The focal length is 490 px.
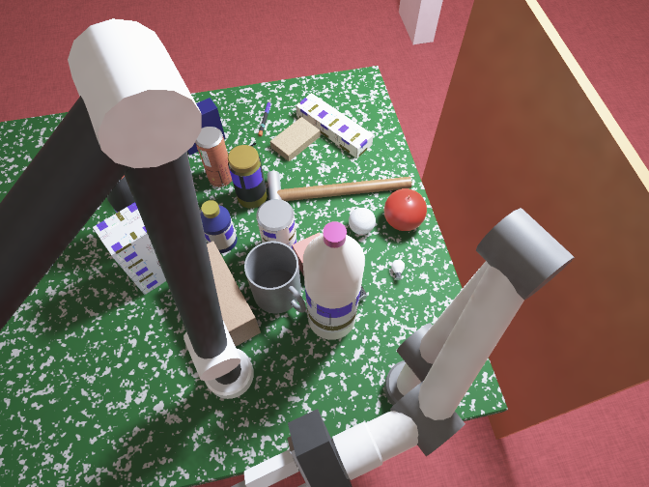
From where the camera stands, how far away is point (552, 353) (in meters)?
1.057

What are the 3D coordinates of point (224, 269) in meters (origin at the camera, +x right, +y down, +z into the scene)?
(-0.174, 0.045, 0.848)

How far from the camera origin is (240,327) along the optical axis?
2.643 feet

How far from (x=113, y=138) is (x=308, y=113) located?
0.837m

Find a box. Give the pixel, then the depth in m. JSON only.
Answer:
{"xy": [295, 139], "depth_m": 1.061}

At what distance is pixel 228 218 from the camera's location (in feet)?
2.919

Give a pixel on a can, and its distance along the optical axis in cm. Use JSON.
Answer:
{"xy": [213, 156], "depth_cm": 93.5}

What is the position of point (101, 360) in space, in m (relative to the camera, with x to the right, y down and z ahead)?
(-0.388, 0.205, 0.853)

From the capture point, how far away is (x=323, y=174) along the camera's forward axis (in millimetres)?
1044

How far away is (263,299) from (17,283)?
53.7 centimetres

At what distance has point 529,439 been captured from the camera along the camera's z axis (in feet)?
4.857

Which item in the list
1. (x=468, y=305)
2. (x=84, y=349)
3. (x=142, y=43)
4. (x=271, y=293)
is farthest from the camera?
(x=84, y=349)

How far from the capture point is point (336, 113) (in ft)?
3.544

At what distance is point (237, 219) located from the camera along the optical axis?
3.247 feet

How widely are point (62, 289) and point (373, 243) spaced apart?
1.956 ft

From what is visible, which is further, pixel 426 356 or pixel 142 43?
pixel 426 356

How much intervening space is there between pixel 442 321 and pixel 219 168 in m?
0.581

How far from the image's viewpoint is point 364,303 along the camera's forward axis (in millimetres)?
902

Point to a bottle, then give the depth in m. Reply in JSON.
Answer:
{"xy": [332, 281], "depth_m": 0.659}
